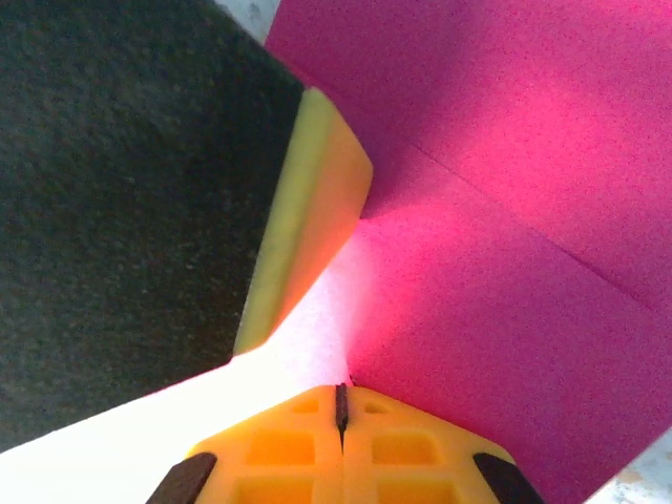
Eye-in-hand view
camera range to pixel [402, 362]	8.4 centimeters
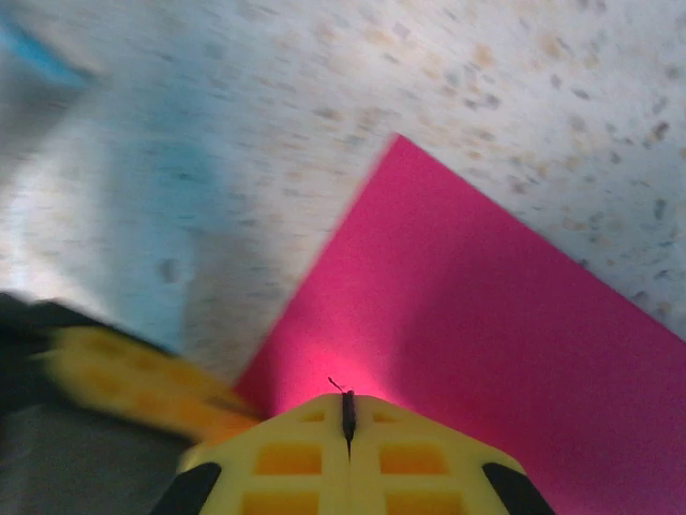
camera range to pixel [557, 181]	8.5 centimeters
